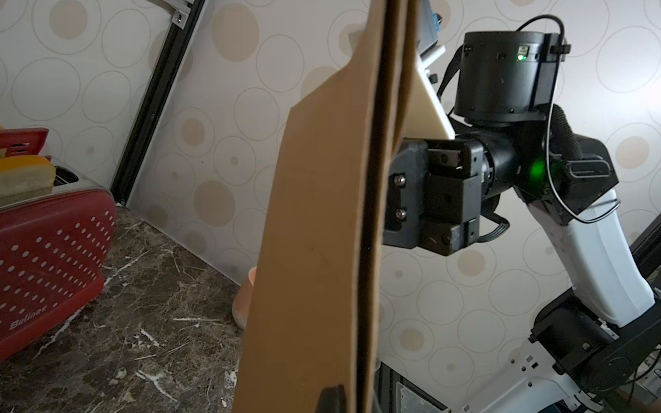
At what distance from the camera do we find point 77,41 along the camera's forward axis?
1.833 ft

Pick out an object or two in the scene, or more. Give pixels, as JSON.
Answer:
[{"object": "paper", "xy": [316, 228]}]

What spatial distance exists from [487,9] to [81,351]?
0.839 m

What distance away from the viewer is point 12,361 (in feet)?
1.343

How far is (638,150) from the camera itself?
606 mm

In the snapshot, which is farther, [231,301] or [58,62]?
[231,301]

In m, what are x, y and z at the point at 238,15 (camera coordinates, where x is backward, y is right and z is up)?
(-0.704, -0.189, 0.370)

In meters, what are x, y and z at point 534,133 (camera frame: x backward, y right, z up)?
(-0.262, 0.166, 0.056)

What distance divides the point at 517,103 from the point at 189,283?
64.0 cm

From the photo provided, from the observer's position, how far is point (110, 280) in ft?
1.900

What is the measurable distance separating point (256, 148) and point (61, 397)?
0.509 m

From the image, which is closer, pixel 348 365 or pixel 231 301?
pixel 348 365

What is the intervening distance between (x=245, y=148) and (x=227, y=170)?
0.220 ft

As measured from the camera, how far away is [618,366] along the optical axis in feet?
1.199

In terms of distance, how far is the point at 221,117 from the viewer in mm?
753

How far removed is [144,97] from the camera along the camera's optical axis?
0.750 meters

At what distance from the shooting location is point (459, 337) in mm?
744

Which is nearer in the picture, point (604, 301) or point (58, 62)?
point (604, 301)
